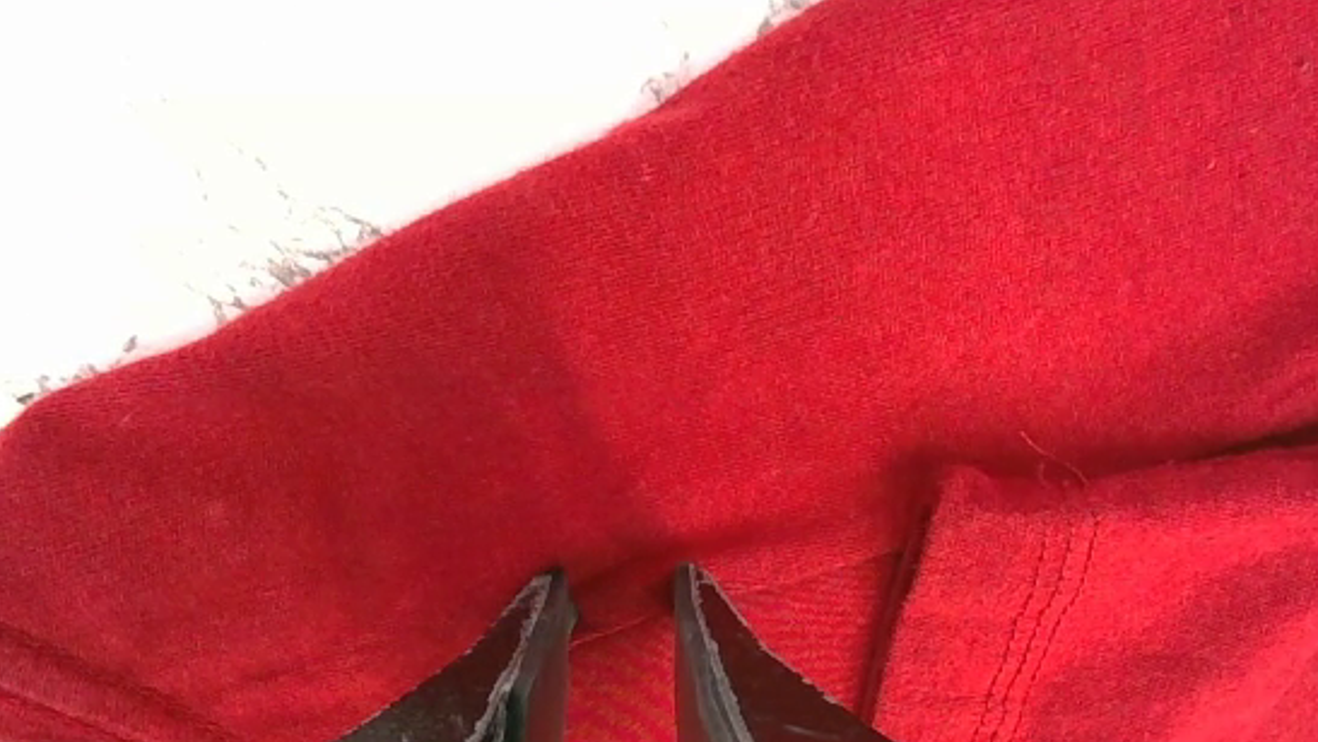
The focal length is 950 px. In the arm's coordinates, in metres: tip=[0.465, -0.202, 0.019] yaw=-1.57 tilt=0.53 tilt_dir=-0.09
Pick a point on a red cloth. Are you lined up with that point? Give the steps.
Red cloth: pixel (1001, 254)
Spot straight below the gripper: (614, 591)
Error right in the picture ≈ 0.056 m
Error up in the picture ≈ 0.052 m
Picture right, in the arm's axes = (cos(yaw), sin(yaw)) = (cos(-1.57), sin(-1.57)) = (0.001, -1.000)
Picture up, in the arm's axes = (-sin(yaw), cos(yaw)) = (1.000, 0.001)
Move = error right × picture right + error up × picture up = 0.056 × (0.001, -1.000) + 0.052 × (1.000, 0.001) = (0.052, -0.056) m
Target = tip + move = (0.465, -0.202) + (0.052, -0.056) = (0.517, -0.258) m
Distance to move = √(0.052² + (-0.056)²) = 0.076 m
Lined up (within 0.02 m)? 0.076 ≥ 0.02, so no
